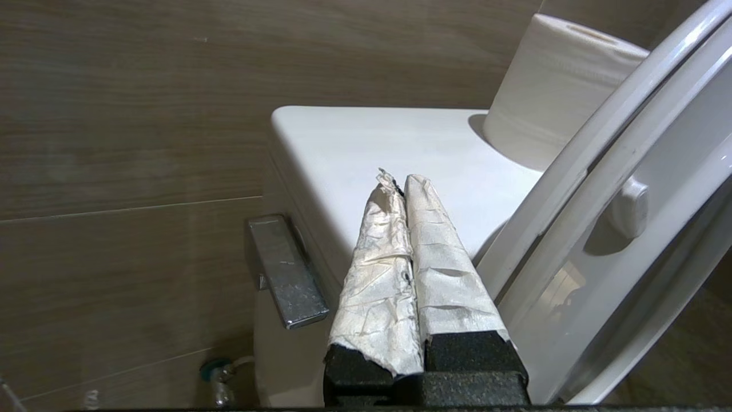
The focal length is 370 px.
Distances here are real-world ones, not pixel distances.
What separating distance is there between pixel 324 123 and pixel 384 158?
5.6 centimetres

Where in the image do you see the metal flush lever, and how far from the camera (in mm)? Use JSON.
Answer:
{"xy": [286, 269], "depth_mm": 209}

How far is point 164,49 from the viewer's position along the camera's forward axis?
0.975 ft

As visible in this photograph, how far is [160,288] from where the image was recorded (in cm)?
47.2

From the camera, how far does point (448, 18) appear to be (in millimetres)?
409

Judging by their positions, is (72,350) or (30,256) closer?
(30,256)

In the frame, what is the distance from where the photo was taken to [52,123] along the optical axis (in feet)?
0.96

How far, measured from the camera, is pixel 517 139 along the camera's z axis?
290mm

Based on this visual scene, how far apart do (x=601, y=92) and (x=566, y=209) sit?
0.549 feet

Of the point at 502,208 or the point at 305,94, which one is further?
the point at 305,94

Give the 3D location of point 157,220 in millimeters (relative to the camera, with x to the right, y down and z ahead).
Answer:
(-226, 9, 404)

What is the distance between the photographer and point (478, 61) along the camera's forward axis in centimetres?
46.9

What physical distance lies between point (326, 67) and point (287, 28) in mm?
57

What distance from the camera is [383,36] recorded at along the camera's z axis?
385mm

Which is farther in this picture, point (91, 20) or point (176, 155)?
point (176, 155)

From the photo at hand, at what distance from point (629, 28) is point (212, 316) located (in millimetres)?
796

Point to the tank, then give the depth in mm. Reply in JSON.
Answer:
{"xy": [366, 149], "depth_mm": 254}

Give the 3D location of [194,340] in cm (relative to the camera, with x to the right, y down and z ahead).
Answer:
(-26.7, 20.2, 58.0)

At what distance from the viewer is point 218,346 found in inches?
24.38
